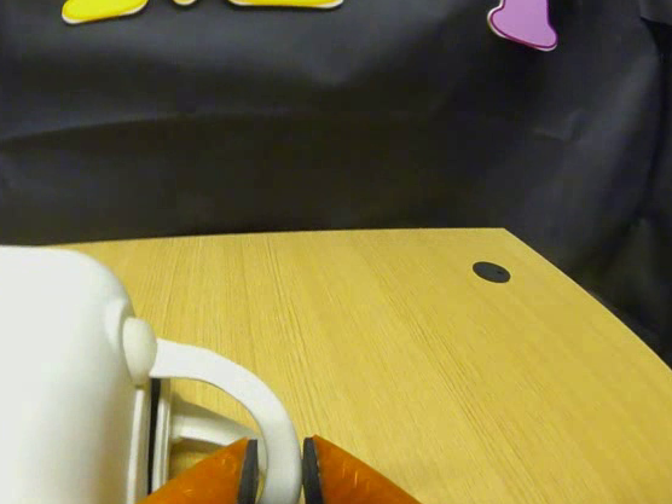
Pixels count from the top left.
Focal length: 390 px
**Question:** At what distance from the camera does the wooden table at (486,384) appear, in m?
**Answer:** 0.29 m

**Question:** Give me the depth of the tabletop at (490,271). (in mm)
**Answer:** 471 mm

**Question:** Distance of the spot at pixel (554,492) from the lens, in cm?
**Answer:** 19 cm

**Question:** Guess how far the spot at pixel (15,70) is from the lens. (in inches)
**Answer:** 11 in

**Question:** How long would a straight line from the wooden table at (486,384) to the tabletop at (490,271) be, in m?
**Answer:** 0.22 m

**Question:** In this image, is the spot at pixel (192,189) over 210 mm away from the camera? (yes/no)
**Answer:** yes

